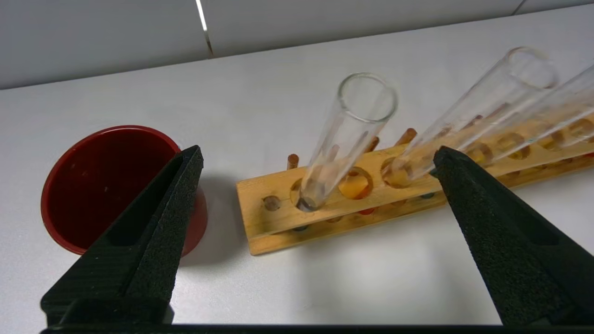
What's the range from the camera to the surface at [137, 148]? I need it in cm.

20.5 cm

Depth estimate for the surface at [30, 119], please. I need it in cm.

29.3 cm

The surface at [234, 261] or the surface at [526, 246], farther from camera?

the surface at [234, 261]

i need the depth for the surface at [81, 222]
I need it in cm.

19.0 cm

